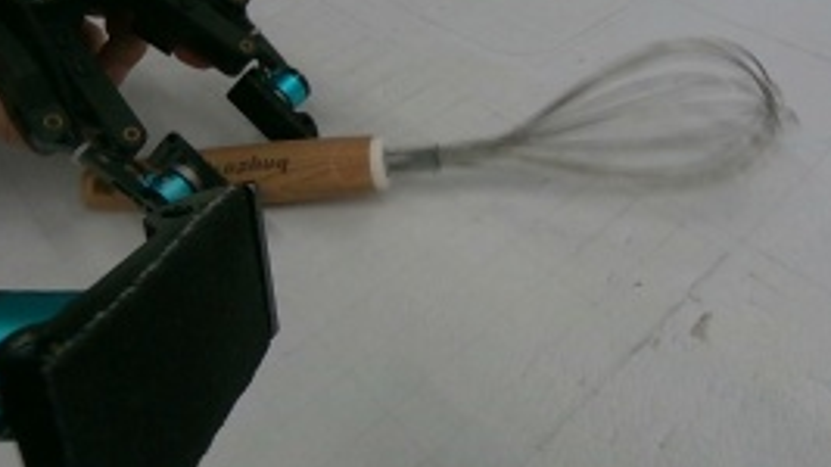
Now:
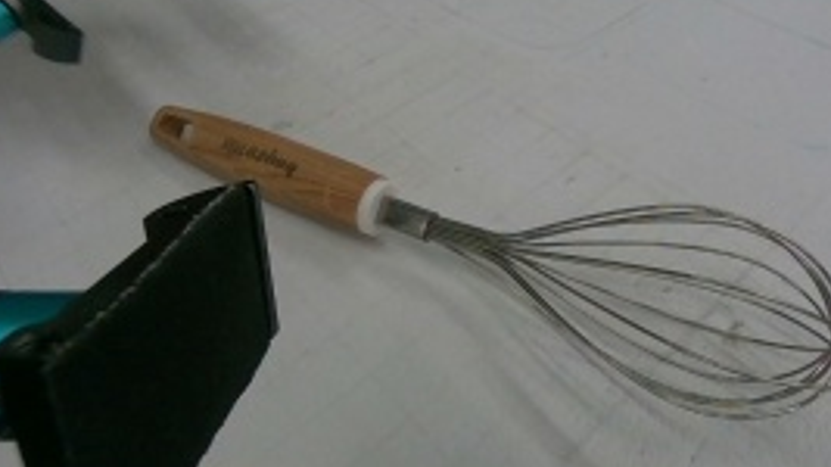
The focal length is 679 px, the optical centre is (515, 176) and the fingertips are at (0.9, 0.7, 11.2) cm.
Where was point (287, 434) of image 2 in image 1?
[269, 431]
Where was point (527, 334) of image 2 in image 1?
[502, 332]
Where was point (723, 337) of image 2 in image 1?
[692, 327]
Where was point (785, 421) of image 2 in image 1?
[751, 407]
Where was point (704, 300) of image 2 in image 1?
[675, 293]
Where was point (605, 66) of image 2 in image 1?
[580, 71]
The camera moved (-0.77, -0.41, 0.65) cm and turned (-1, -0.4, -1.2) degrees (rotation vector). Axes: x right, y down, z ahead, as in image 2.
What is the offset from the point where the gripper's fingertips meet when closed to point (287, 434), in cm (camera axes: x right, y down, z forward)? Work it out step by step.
In image 1: (269, 431)
Lens distortion: small
Without the rotation = (269, 431) rotated by (1, 0.4, 1.2) degrees = (271, 412)
Shift in y = 412 - 434 = -22 px
Pixels from centre = 412 - 176 = 236 px
Depth = (focal length * move down - pixels from centre * move ahead) / shift = (679 * (-0.41) - 236 * 0.65) / (-22) = (-278.39 - 153.4) / (-22) = -431.79 / (-22) = 19.6 cm
Right of the camera = (x - centre x) * depth / focal length = (287 - 515) * 19.6 / 679 = -6.6 cm
Down from the camera = (y - centre y) * depth / focal length = (434 - 176) * 19.6 / 679 = 7.4 cm
From the fingertips = (right, down, depth) - fingertips = (-6.6, 7.4, 19.6) - (0.9, 0.7, 11.2) = (-7.5, 6.7, 8.4) cm
Between the fingers? no
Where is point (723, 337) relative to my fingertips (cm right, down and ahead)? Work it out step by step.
In image 1: (692, 327)
Lens distortion: small
Without the rotation = (692, 327) rotated by (1, 0.4, 1.2) degrees = (693, 319)
Shift in x = 693 - 723 = -30 px
Pixels from centre = 693 - 515 = 178 px
Depth = (focal length * move right - pixels from centre * move ahead) / shift = (679 * (-0.77) - 178 * 0.65) / (-30) = (-522.83 - 115.7) / (-30) = -638.53 / (-30) = 21.3 cm
Right of the camera = (x - centre x) * depth / focal length = (723 - 515) * 21.3 / 679 = 6.5 cm
Down from the camera = (y - centre y) * depth / focal length = (337 - 176) * 21.3 / 679 = 5.1 cm
From the fingertips = (right, down, depth) - fingertips = (6.5, 5.1, 21.3) - (0.9, 0.7, 11.2) = (5.6, 4.4, 10.1) cm
Between the fingers? no
